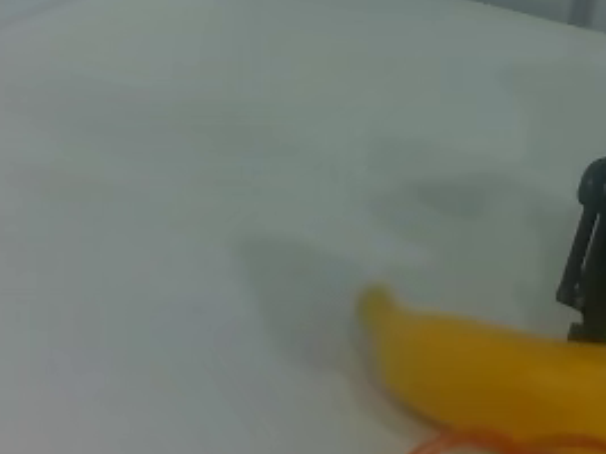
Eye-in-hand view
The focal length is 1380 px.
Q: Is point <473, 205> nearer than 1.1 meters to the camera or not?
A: yes
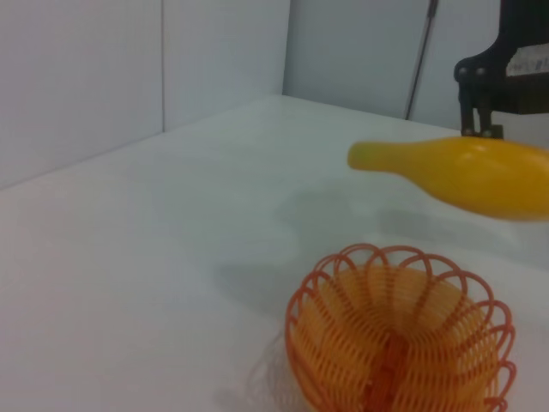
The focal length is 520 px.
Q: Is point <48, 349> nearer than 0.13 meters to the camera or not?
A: no
